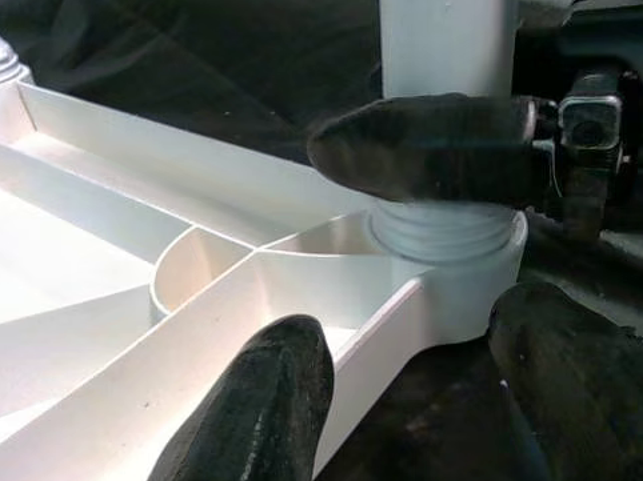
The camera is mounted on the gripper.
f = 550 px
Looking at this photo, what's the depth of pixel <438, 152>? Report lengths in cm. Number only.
12.6
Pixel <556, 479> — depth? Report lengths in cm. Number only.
7.2
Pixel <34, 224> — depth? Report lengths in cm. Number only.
27.4
